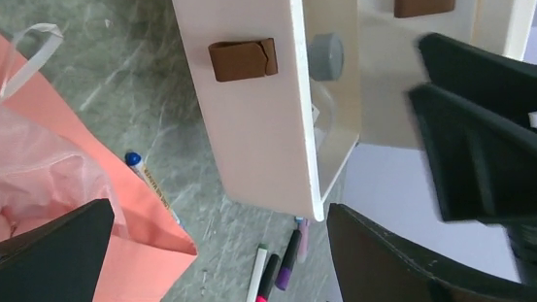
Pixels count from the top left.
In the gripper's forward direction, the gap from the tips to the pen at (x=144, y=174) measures 11.1 centimetres.
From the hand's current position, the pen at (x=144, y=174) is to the left.
